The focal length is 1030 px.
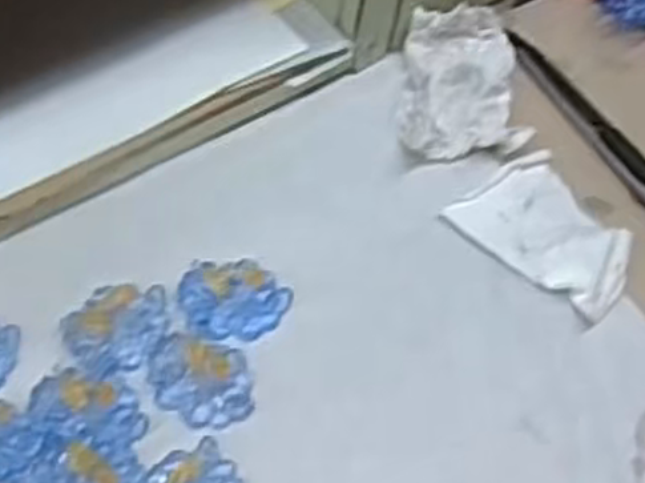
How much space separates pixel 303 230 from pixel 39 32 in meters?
0.164

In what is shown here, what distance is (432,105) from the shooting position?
41.8 centimetres

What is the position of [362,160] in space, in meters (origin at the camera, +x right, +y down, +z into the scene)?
(0.015, -0.031, 0.409)

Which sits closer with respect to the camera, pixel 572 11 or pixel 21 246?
pixel 21 246

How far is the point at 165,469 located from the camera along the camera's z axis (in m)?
0.317

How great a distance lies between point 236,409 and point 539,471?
0.099 meters

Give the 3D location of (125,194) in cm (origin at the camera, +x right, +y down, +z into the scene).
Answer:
(-7.3, -1.7, 38.0)

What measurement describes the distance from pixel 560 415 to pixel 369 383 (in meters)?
0.064

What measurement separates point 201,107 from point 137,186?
0.038 meters

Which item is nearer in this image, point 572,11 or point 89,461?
point 89,461

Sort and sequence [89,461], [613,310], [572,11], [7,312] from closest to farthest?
[89,461], [7,312], [613,310], [572,11]

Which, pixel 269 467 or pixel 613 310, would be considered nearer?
pixel 269 467

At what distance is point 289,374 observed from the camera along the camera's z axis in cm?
34.9

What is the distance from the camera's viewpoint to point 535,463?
1.117 ft

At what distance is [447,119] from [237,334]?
12.6 cm

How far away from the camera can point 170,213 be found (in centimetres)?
38.0

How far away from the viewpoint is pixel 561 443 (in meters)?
0.346

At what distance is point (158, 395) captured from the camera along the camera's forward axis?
1.103 ft

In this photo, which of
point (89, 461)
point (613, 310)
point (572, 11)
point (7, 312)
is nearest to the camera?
point (89, 461)

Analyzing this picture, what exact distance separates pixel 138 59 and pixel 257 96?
4.8 cm

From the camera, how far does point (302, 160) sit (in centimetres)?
40.5

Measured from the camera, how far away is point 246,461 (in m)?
0.328

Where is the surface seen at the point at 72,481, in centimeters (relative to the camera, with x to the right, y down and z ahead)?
(-7.7, 7.4, 31.0)
